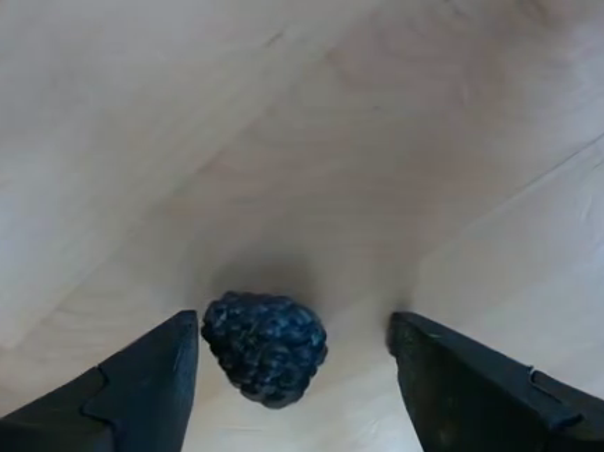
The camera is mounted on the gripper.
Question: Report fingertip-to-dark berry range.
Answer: roughly 8 millimetres

